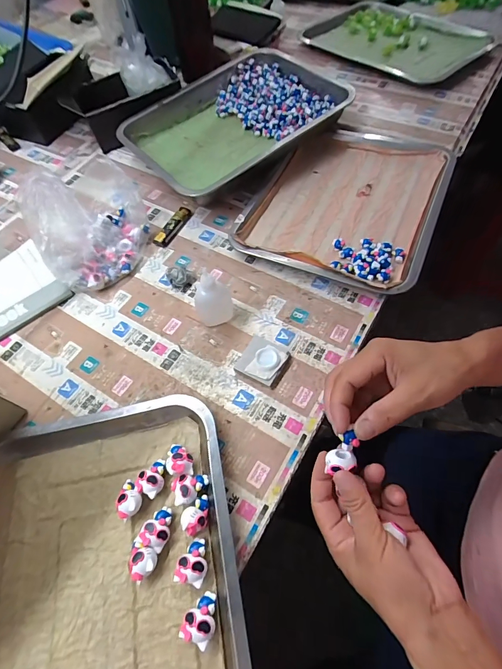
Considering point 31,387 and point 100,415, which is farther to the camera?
point 31,387

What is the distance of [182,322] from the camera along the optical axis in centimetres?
45.6

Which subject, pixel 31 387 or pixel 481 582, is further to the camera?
pixel 31 387

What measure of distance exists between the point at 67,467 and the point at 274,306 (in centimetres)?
29.8

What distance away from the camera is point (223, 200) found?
21.79 inches

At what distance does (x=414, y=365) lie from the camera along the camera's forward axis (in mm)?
279

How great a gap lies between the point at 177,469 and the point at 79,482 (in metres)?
0.11

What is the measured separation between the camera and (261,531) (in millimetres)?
325

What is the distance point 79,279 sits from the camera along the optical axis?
47.5 centimetres

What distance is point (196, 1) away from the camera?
0.56 m

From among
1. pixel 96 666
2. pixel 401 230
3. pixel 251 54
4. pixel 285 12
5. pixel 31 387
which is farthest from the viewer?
pixel 285 12

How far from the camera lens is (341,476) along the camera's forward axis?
0.28 metres

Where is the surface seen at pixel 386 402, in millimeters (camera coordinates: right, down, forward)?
(109, 54, 280)

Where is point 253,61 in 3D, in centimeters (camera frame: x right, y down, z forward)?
(0.4, -46.2, 59.3)

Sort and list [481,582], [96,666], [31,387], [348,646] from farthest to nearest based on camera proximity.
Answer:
1. [348,646]
2. [31,387]
3. [481,582]
4. [96,666]

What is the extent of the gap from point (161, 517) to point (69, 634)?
4.44 inches

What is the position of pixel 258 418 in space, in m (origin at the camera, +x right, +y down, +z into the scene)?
(0.009, 0.092, 0.380)

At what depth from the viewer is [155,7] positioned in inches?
22.59

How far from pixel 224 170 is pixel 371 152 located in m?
0.24

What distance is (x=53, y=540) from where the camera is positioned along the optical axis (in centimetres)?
33.4

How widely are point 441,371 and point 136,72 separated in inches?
24.67

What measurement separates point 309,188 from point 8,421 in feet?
1.68

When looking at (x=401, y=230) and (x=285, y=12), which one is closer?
(x=401, y=230)
